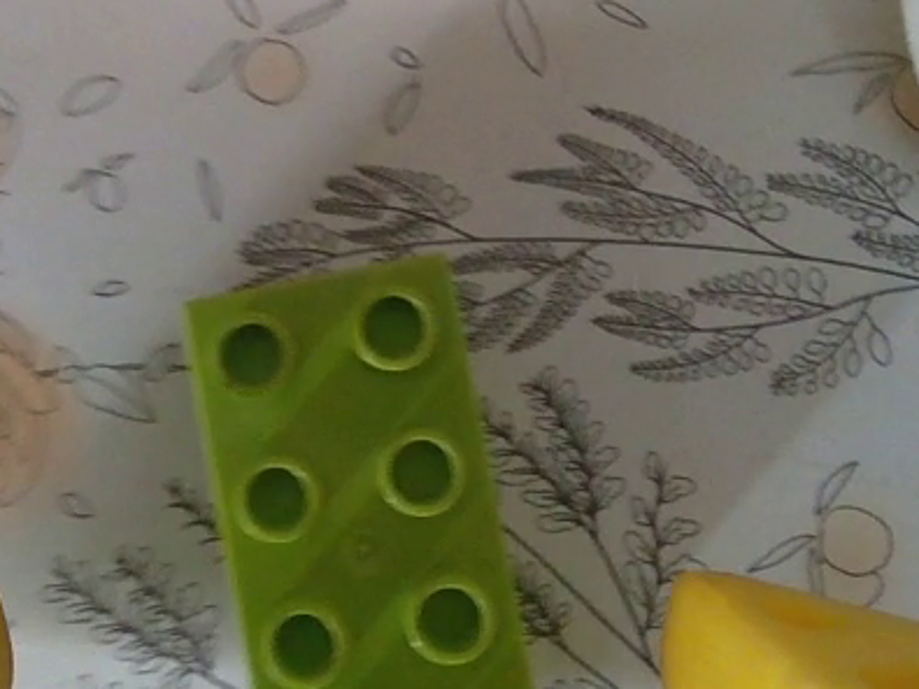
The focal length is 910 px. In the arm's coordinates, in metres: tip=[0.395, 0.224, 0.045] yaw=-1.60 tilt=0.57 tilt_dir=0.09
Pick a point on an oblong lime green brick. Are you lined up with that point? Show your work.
Oblong lime green brick: at (366, 545)
Where the gripper would land: (341, 608)
Error right in the picture ≈ 0.003 m
Error up in the picture ≈ 0.007 m
Picture right, in the arm's axes = (cos(yaw), sin(yaw)) = (cos(-1.60), sin(-1.60)) = (-0.029, -1.000)
Picture up, in the arm's axes = (-sin(yaw), cos(yaw)) = (1.000, -0.029)
Move = error right × picture right + error up × picture up = 0.003 × (-0.029, -1.000) + 0.007 × (1.000, -0.029) = (0.007, -0.003) m
Goal = tip + move = (0.395, 0.224) + (0.007, -0.003) = (0.402, 0.221) m
Distance to move = √(0.007² + (-0.003)²) = 0.008 m
Lined up (within 0.02 m)? 0.008 < 0.02, so yes
